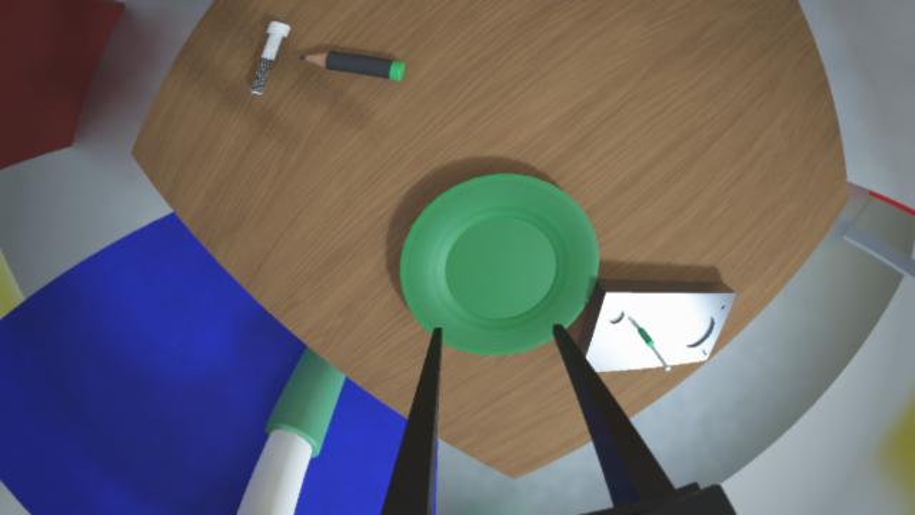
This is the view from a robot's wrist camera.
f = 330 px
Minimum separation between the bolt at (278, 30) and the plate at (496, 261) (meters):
0.176
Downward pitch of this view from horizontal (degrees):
66
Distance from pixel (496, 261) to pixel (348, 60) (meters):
0.209
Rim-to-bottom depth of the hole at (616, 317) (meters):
0.005
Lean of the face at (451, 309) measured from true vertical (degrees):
68
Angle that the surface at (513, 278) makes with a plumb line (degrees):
90
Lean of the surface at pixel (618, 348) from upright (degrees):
90
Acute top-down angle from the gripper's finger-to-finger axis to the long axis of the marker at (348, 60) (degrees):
16
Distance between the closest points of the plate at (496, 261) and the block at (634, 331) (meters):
0.007
